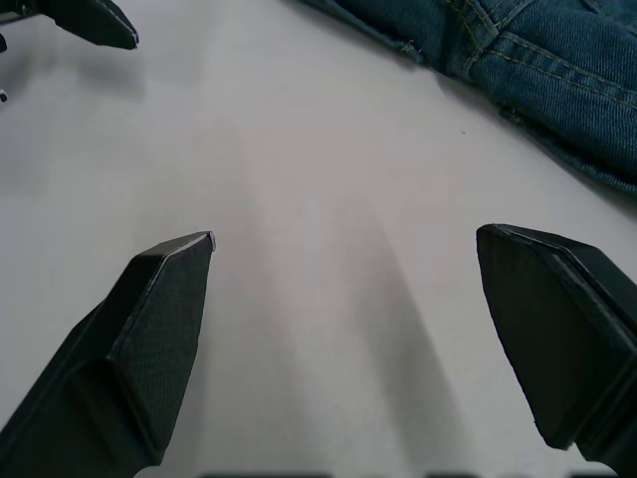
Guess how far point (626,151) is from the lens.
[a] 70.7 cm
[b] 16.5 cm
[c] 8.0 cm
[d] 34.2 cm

b

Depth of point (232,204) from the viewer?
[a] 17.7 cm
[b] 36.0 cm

a

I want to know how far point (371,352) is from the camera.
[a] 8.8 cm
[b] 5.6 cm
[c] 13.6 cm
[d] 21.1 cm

c

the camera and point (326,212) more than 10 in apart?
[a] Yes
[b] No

b

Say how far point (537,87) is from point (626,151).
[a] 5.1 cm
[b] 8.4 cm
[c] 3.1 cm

a

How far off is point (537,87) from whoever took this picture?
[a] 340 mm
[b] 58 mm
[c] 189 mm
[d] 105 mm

c

